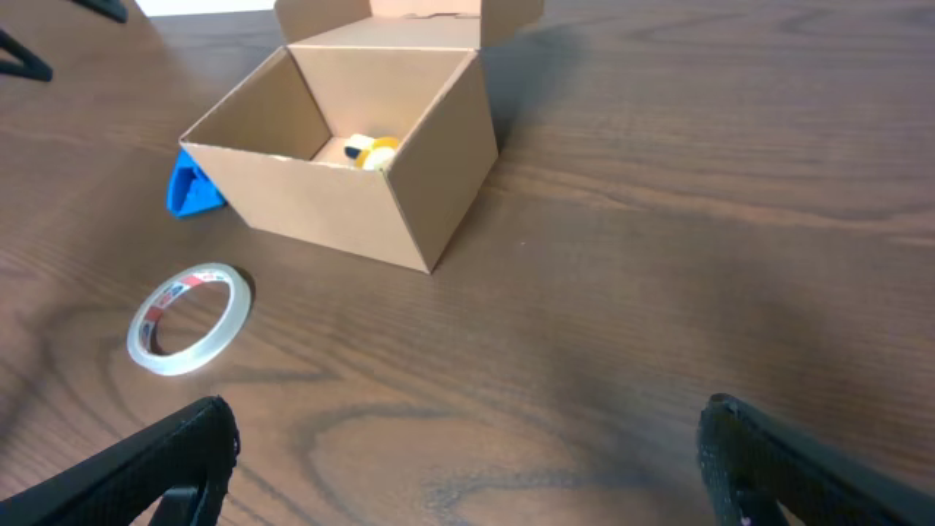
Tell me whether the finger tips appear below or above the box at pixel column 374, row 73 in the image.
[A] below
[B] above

A

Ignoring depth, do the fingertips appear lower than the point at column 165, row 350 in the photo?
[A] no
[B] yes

B

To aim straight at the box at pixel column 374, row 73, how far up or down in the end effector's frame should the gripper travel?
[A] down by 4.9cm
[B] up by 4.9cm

B

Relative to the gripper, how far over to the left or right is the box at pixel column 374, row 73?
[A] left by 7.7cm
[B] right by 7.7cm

A

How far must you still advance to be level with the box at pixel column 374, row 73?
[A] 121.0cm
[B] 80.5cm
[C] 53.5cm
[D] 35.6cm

D

